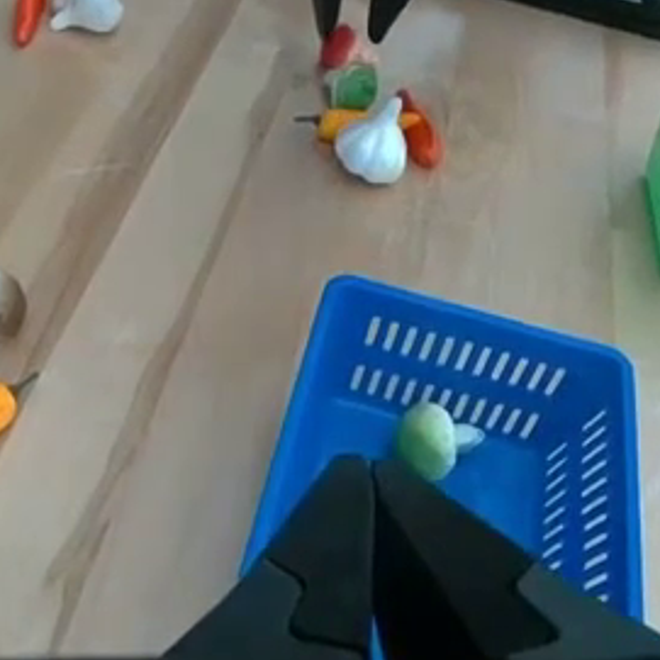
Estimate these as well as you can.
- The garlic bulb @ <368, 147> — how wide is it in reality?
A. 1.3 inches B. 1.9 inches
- A
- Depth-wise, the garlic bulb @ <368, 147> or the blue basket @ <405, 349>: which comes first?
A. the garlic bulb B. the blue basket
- B
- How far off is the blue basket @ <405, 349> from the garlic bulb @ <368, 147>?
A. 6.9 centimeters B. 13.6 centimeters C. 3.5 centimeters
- B
